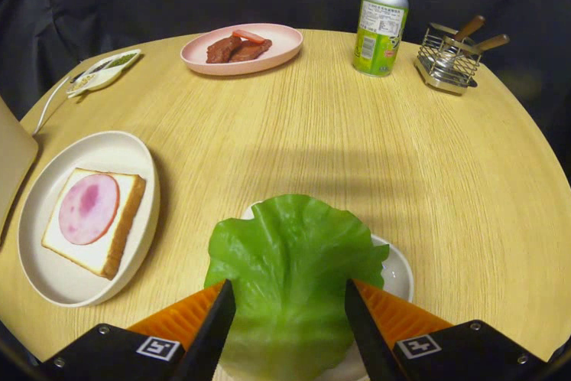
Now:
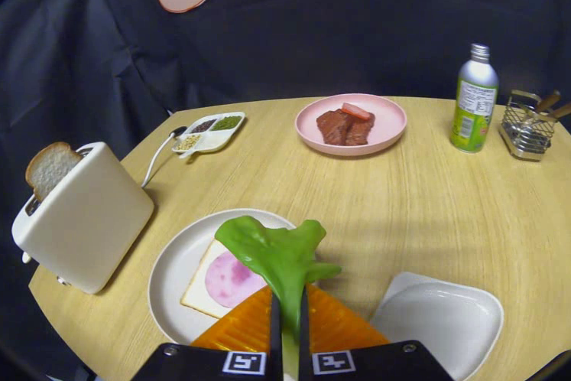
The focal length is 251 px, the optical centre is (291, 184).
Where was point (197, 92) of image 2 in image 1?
[112, 42]
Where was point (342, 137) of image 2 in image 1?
[224, 57]
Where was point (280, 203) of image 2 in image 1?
[146, 125]
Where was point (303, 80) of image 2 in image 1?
[210, 17]
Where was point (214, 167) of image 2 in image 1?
[98, 102]
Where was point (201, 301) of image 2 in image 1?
[55, 240]
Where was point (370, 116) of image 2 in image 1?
[264, 41]
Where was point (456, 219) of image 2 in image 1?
[347, 138]
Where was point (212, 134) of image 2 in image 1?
[104, 72]
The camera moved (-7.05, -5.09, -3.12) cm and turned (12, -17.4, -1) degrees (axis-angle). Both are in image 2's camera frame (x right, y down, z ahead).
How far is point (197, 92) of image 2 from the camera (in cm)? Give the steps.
Match in image 1: (112, 42)
Lens distortion: too large to triangulate
Estimated depth ≈ 89.3 cm
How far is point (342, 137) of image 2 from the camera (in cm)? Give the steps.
Match in image 1: (224, 57)
Lens distortion: too large to triangulate
Estimated depth ≈ 38.2 cm
